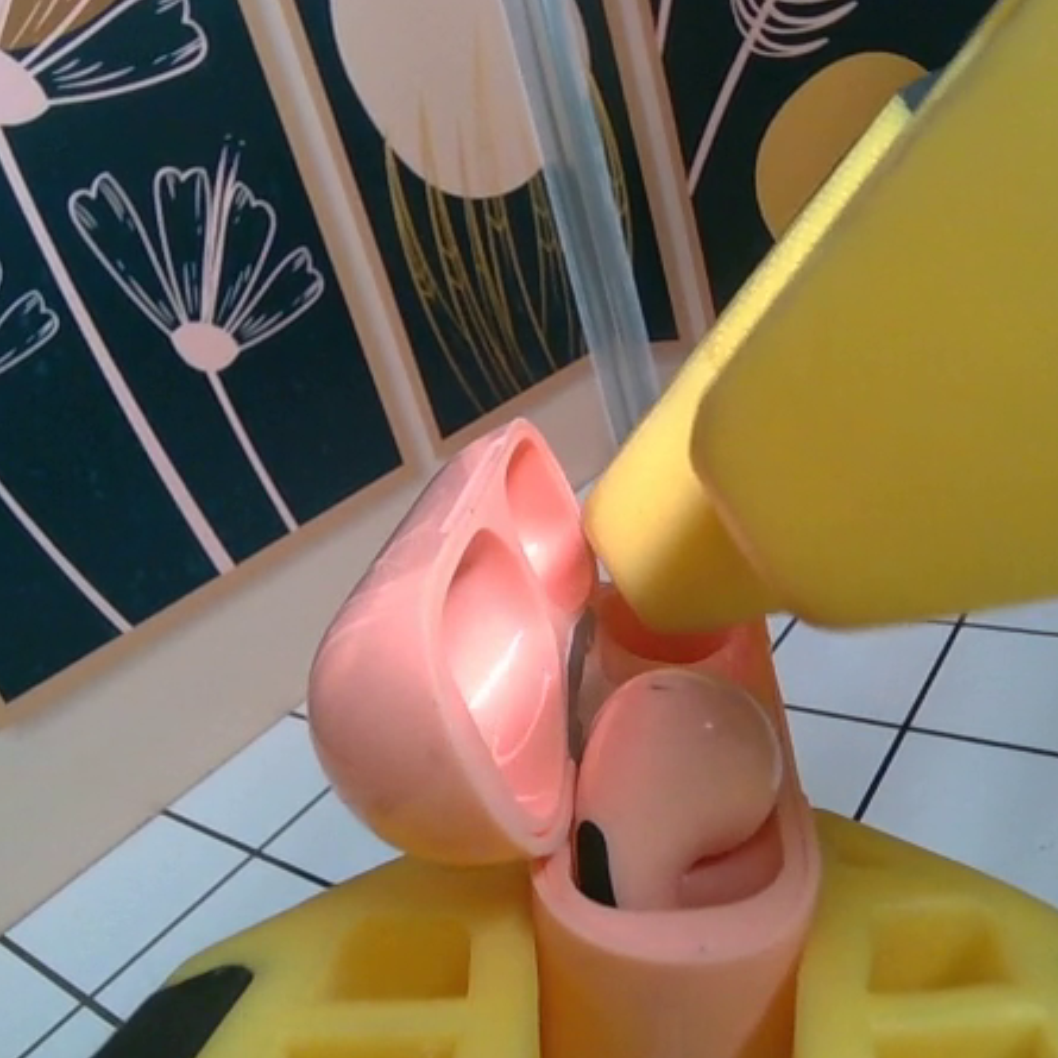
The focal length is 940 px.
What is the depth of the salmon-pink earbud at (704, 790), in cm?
7.0
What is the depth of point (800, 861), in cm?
6.8
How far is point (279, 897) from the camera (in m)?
0.48
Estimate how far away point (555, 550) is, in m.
0.10
